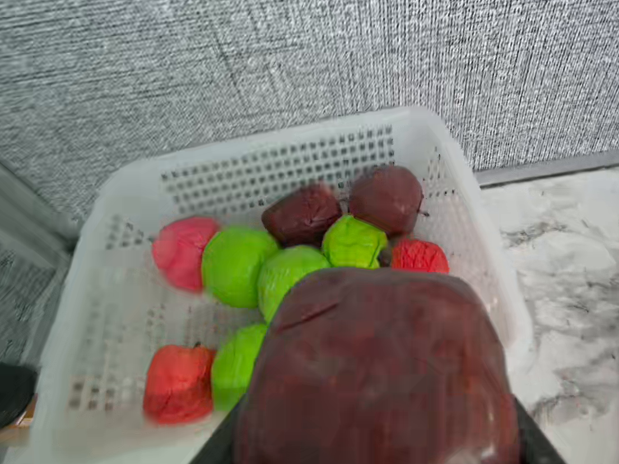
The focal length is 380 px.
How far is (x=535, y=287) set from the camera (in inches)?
14.09

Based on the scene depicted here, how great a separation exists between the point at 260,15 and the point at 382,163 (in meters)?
0.187

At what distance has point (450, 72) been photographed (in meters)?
0.368

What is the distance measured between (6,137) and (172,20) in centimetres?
22.5

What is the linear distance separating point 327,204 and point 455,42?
200mm

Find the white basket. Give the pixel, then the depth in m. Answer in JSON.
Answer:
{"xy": [261, 139], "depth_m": 0.391}

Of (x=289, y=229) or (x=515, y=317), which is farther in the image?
(x=289, y=229)

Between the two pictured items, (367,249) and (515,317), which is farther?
(367,249)

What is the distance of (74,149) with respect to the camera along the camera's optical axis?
448mm

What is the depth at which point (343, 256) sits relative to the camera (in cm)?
34.3

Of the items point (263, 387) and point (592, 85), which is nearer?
point (263, 387)

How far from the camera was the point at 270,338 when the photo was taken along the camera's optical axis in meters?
0.081

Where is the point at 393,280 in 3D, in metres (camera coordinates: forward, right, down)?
(0.082, 0.019, 0.010)

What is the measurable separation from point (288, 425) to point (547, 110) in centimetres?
47.0

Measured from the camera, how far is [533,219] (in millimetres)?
395

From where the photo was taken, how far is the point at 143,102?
39.9 cm

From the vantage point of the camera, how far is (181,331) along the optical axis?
41.2cm

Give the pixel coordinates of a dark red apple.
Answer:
(376, 397)

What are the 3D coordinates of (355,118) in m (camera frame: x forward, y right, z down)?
(0.381, 0.051, -0.111)
